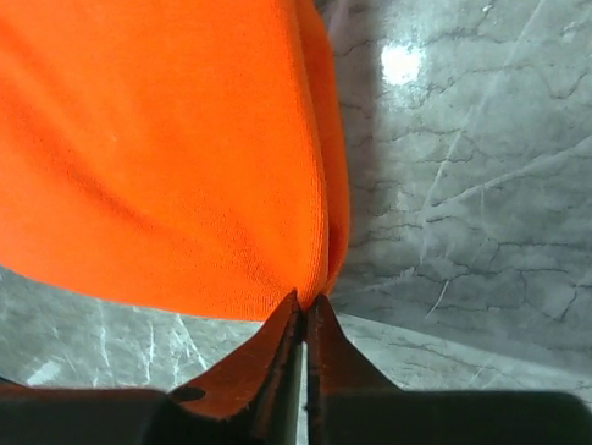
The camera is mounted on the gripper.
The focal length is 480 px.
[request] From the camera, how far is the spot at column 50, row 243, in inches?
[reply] 6.9 in, roughly.
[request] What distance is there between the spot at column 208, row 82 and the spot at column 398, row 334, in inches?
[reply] Around 3.5 in.
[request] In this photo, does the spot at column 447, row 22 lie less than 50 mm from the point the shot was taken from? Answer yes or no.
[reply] no
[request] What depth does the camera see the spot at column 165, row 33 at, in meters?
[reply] Its depth is about 0.108 m.
